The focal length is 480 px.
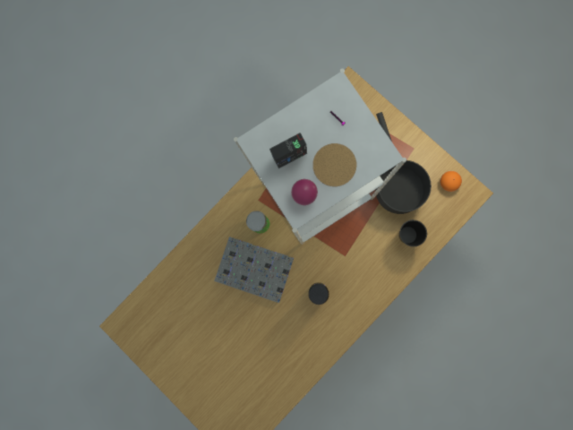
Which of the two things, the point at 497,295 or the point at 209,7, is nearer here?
the point at 497,295

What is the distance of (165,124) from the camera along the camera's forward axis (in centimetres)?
247.5

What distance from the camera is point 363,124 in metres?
1.07

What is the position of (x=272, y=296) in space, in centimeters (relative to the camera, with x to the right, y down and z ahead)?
(-4.7, 27.3, 162.5)

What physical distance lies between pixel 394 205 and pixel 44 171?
183.2 cm

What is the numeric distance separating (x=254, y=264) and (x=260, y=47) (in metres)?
1.33

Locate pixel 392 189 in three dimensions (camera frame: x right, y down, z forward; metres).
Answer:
(0.363, -0.087, 1.653)

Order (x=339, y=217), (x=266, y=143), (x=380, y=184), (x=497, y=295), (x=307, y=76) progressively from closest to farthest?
(x=266, y=143) < (x=380, y=184) < (x=339, y=217) < (x=497, y=295) < (x=307, y=76)

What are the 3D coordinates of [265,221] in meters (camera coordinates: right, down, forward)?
(-0.068, 0.022, 1.551)

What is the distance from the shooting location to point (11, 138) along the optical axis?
8.259 feet

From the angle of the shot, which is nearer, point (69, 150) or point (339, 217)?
point (339, 217)

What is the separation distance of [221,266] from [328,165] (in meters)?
0.72

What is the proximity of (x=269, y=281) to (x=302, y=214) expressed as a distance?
626mm

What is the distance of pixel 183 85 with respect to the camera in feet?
8.17

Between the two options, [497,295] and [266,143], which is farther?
[497,295]

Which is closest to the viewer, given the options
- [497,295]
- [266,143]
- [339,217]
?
[266,143]

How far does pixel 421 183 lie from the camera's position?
5.410 ft

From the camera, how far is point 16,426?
2360 mm

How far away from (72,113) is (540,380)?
264.2cm

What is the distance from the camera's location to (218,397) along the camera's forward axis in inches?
63.79

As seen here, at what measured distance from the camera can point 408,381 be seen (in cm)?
227.2

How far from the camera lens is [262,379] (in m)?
1.62

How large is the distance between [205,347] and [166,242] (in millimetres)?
893
